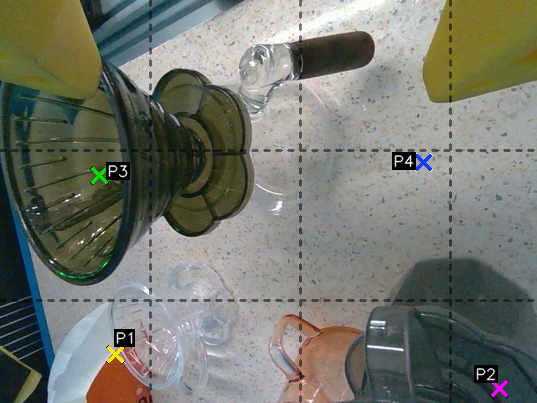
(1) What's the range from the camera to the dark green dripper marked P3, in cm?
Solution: 18.1 centimetres
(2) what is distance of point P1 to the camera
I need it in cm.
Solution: 43.6 centimetres
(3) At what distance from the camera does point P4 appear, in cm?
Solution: 23.0 centimetres
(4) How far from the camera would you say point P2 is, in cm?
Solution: 13.7 centimetres
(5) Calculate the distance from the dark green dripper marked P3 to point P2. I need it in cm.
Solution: 21.8 centimetres
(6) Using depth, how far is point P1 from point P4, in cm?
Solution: 44.3 centimetres
